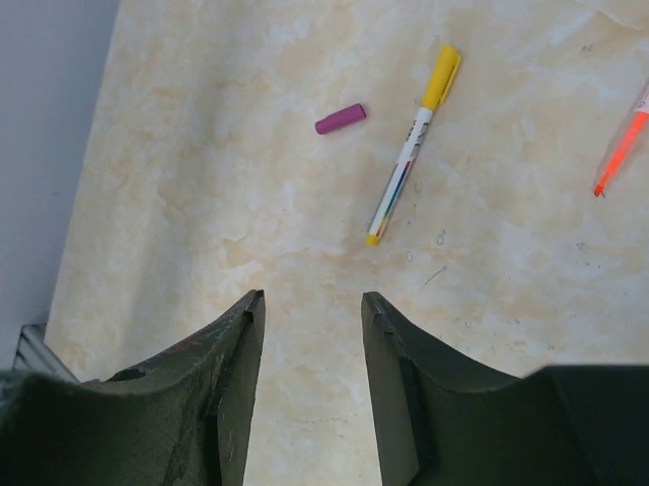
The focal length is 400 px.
The gripper needs to line up with the orange pen; what side-to-side move does that take? I need it in centimetres. -> 16.7 cm to the right
The gripper must shift which way to line up with the yellow cap near [449, 60], left or right? -> right
Quick check: fingertips to the orange pen, along the approach axis, how far? I need it in centimetres. -> 10.1 cm
